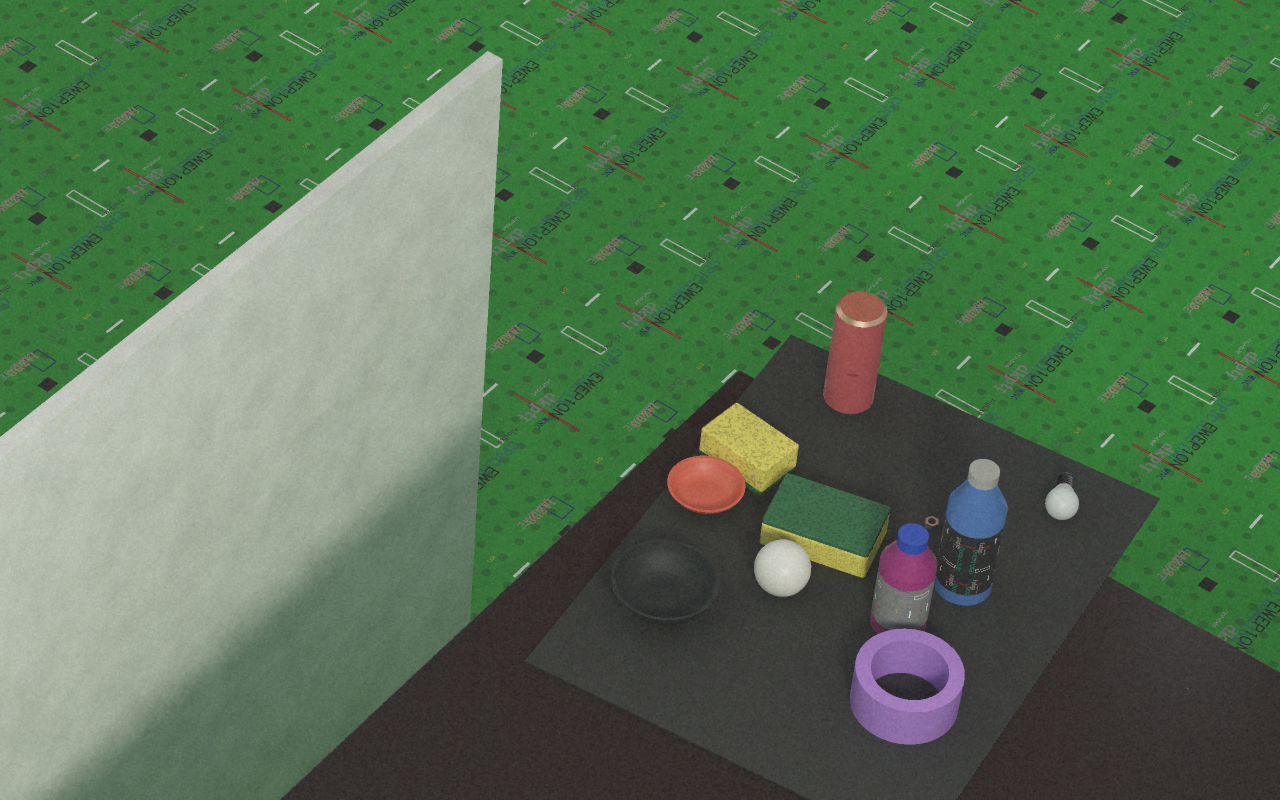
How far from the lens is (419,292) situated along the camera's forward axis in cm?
408.8

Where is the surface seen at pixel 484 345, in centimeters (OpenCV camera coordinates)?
(-17.5, -6.1, 428.4)

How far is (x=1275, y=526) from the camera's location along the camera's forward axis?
4.972 m

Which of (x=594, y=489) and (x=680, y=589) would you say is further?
(x=594, y=489)

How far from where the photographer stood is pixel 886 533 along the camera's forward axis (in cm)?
386.6

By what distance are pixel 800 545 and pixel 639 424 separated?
1.218 metres

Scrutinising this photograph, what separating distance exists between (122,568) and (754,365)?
4.814ft

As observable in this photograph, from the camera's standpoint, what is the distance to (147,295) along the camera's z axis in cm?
512.9

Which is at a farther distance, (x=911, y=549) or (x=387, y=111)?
(x=387, y=111)

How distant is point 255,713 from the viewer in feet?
13.920

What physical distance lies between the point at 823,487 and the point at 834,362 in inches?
6.06

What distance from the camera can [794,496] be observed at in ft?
12.607

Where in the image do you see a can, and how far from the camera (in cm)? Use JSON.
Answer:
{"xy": [855, 352], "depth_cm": 391.4}

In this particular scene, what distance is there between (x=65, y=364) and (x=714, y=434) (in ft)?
4.620

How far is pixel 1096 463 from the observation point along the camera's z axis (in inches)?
198.04

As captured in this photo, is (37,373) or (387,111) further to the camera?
(387,111)

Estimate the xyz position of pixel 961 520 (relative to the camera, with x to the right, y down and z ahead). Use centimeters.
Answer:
(31.4, 11.8, 372.5)

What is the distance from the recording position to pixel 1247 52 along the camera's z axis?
222.80 inches
